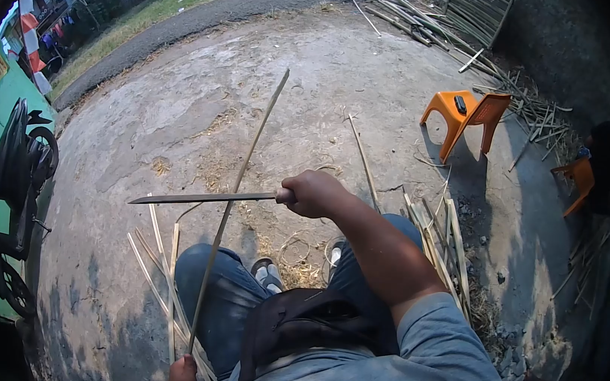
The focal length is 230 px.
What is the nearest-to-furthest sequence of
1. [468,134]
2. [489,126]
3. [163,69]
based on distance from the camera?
[489,126] → [468,134] → [163,69]

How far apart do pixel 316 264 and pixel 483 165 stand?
982 mm

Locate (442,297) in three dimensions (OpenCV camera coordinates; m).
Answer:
(0.209, 0.160, 0.274)

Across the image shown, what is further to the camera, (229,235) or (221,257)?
(229,235)

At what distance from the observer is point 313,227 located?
85.9 cm

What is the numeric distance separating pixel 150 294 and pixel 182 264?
1.689 ft

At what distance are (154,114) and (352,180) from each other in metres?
1.222

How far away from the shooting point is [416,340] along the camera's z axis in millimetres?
238

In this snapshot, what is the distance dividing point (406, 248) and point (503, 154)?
47.95 inches

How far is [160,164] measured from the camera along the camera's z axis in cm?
98.0

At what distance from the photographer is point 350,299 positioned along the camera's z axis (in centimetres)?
39.0

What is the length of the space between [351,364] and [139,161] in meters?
1.254

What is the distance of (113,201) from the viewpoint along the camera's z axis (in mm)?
865

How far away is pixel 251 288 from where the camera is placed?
0.451 metres

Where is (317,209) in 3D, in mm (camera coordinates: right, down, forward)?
(21, 33, 400)

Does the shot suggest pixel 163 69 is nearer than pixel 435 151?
No

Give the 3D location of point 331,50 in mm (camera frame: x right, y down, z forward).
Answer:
(188, -970, 1378)

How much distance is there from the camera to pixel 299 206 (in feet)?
1.358

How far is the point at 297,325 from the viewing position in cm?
28.5

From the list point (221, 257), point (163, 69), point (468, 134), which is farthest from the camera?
point (163, 69)

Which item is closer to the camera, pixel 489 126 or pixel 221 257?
pixel 221 257

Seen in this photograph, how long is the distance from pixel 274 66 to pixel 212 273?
1.313 meters

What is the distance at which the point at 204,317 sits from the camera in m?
0.377
